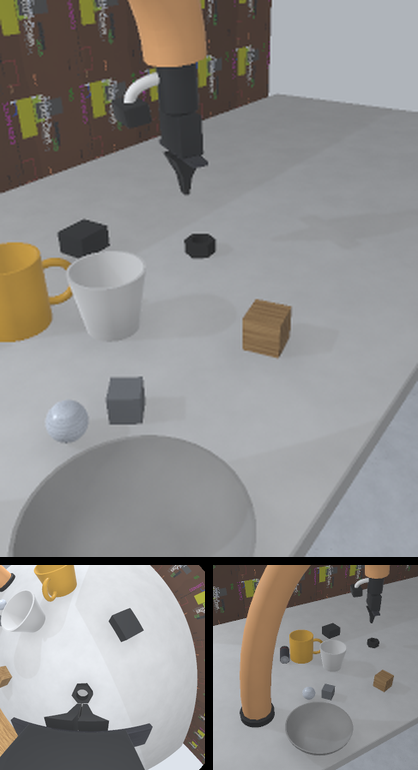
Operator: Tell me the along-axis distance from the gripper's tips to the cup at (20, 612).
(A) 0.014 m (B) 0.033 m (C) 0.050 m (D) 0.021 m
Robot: C
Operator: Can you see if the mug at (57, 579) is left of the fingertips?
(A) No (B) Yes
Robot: B
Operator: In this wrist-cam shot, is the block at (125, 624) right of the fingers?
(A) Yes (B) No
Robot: A
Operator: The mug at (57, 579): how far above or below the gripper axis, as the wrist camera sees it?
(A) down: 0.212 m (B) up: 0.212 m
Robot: B
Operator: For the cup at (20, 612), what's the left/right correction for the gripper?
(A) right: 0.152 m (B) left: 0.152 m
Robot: B
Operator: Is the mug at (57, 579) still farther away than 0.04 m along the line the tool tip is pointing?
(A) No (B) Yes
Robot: A
